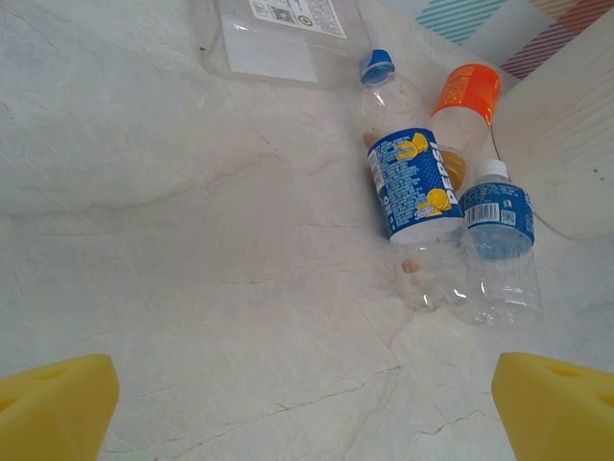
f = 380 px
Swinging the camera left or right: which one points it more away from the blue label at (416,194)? left
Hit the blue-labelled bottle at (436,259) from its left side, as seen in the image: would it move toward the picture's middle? no
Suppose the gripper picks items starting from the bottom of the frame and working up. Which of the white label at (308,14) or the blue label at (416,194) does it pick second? the white label
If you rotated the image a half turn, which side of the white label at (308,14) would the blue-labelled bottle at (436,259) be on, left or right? left
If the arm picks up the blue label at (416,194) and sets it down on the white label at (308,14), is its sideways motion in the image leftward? yes
